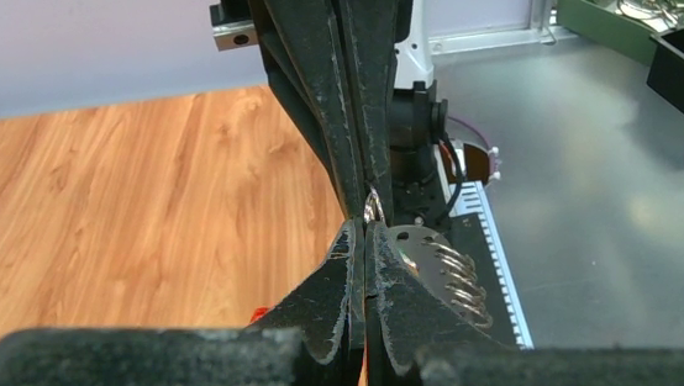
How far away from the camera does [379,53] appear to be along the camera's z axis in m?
0.16

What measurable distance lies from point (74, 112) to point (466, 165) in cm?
61.6

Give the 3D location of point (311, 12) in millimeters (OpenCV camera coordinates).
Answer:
(-9, -52, 153)

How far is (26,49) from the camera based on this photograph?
858 mm

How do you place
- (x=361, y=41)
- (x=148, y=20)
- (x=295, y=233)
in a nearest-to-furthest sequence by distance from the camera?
(x=361, y=41)
(x=295, y=233)
(x=148, y=20)

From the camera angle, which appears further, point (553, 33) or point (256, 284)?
point (553, 33)

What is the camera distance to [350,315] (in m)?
0.09

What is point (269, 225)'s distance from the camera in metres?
0.64

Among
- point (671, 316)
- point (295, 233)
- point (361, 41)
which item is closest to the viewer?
point (361, 41)

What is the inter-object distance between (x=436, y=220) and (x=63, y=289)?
0.43m

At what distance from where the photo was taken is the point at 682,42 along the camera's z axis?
2.219 ft

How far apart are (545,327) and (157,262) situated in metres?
0.43

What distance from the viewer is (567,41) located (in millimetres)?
815

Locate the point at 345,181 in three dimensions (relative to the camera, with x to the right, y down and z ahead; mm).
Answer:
(1, -4, 170)

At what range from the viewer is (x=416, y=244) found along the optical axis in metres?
0.19

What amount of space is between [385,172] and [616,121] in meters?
0.62

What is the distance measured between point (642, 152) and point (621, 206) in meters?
0.10

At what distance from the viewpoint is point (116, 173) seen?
2.442 feet

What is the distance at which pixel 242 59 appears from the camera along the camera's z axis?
34.87 inches

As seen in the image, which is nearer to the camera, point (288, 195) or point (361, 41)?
point (361, 41)

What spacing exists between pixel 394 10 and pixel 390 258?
0.264 ft

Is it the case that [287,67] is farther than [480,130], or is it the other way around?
[480,130]

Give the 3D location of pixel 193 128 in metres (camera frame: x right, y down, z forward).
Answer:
(-0.216, -0.094, 0.788)
